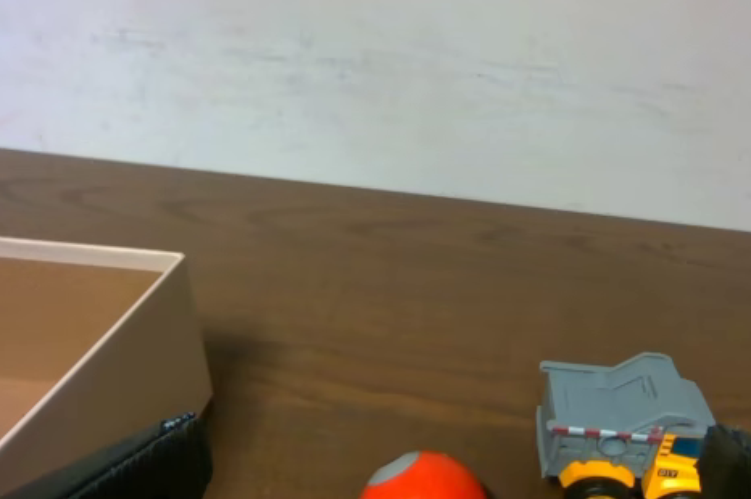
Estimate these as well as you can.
- Judging by the photo, are the gripper fingertips left of the grey-and-yellow toy truck or right of it?
Options: left | right
- left
- Would the fingertips move past the grey-and-yellow toy truck with the gripper advancing 17 centimetres?
Options: Yes | No
- Yes
